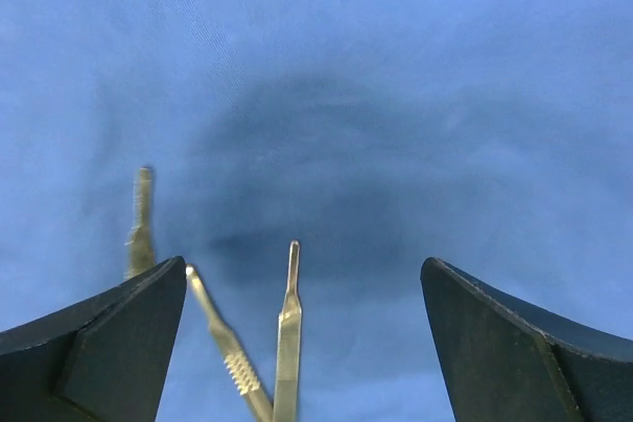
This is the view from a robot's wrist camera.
> Let me know the depth of the cloth at (x=382, y=88). Answer in millimetres.
144
> so is the cloth at (x=382, y=88) left of the tool tip or what
No.
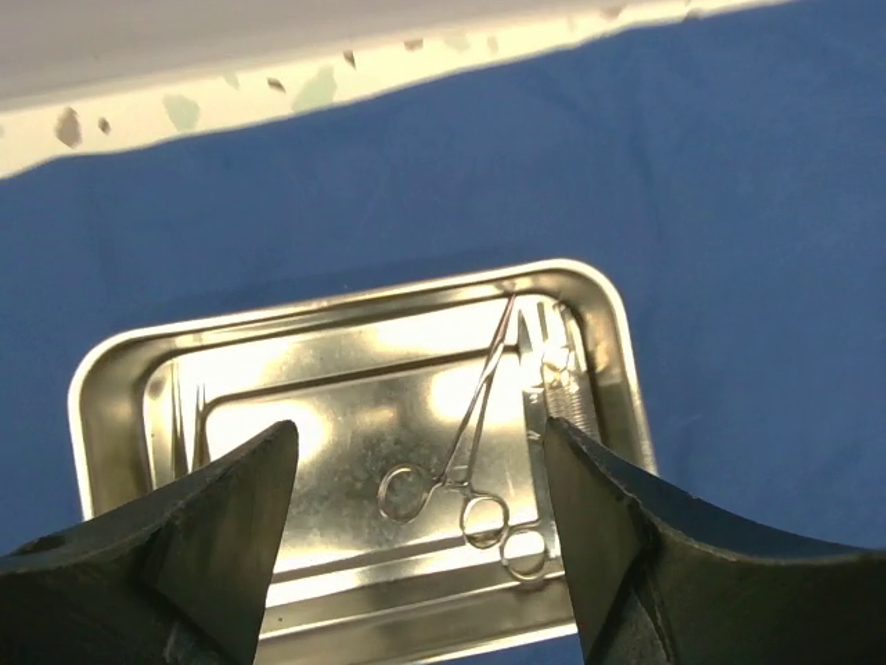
> Let me know the depth of the steel tray at (x=345, y=298). Answer in millimetres.
252
> so is the steel tray at (x=345, y=298) left of the tool tip or what
Yes.
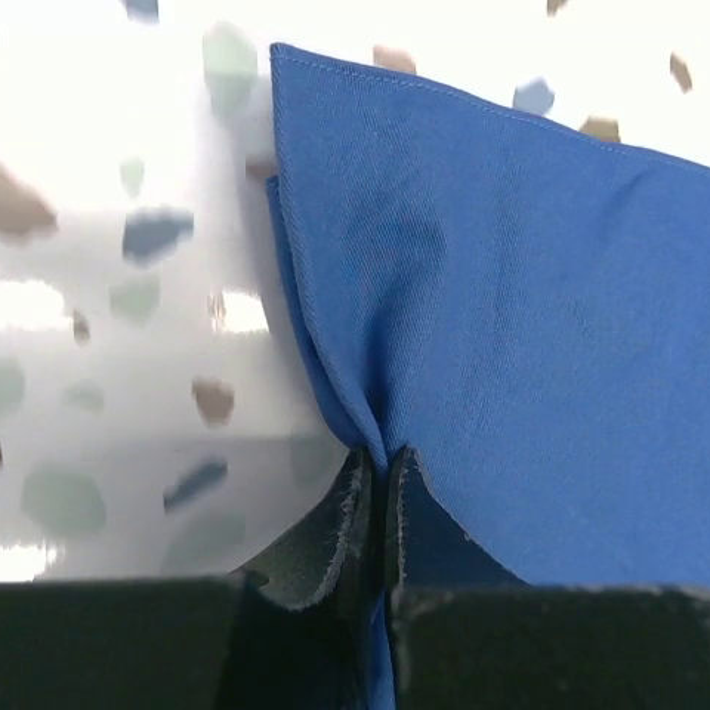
> Let me know the depth of the cloth at (x=559, y=326). Answer in millimetres.
171
> so is the cloth at (x=559, y=326) left of the tool tip or what
No.
